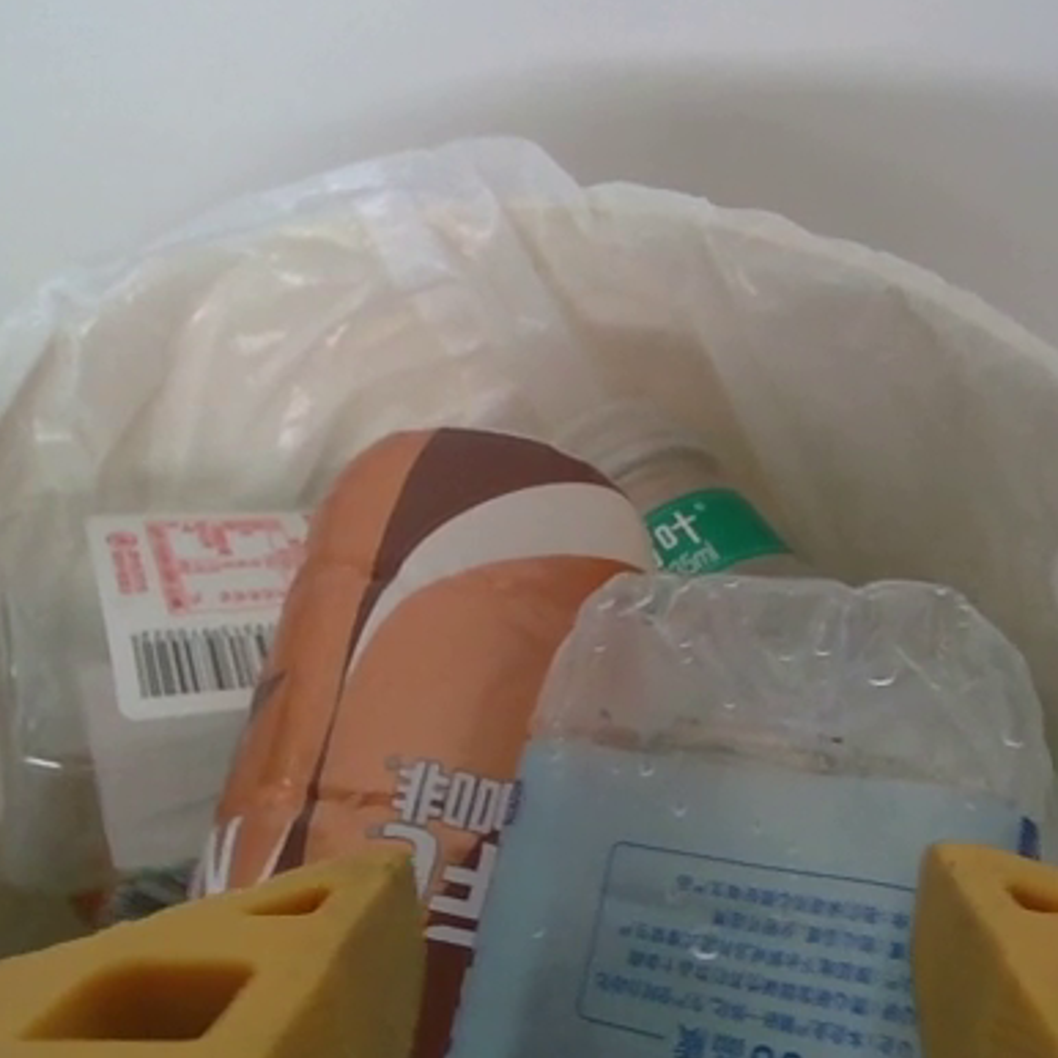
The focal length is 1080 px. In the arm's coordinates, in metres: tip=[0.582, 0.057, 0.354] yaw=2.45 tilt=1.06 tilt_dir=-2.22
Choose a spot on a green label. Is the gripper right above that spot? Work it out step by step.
Green label: pixel (711, 524)
Going straight down, the gripper lands at: (682, 933)
Gap right in the picture ≈ 0.001 m
Gap up in the picture ≈ 0.092 m
Picture right, in the arm's axes = (cos(yaw), sin(yaw)) = (cos(2.45), sin(2.45)) = (-0.770, 0.638)
Picture up, in the arm's axes = (-sin(yaw), cos(yaw)) = (-0.638, -0.770)
Move = gap right × picture right + gap up × picture up = 0.001 × (-0.770, 0.638) + 0.092 × (-0.638, -0.770) = (-0.059, -0.070) m
New position = tip + move = (0.582, 0.057) + (-0.059, -0.070) = (0.523, -0.013) m
Length of the move = √((-0.059)² + (-0.070)²) = 0.092 m
Lined up (within 0.02 m)? 0.092 ≥ 0.02, so no
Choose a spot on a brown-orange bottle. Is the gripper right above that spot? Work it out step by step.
Brown-orange bottle: pixel (409, 653)
Going straight down, the gripper lands at: (682, 933)
Gap right in the picture ≈ -0.040 m
Gap up in the picture ≈ 0.044 m
Picture right, in the arm's axes = (cos(yaw), sin(yaw)) = (cos(2.45), sin(2.45)) = (-0.770, 0.638)
Picture up, in the arm's axes = (-sin(yaw), cos(yaw)) = (-0.638, -0.770)
Move = gap right × picture right + gap up × picture up = -0.040 × (-0.770, 0.638) + 0.044 × (-0.638, -0.770) = (0.003, -0.059) m
New position = tip + move = (0.582, 0.057) + (0.003, -0.059) = (0.585, -0.002) m
Length of the move = √(0.003² + (-0.059)²) = 0.059 m
Lined up (within 0.02 m)? 0.059 ≥ 0.02, so no
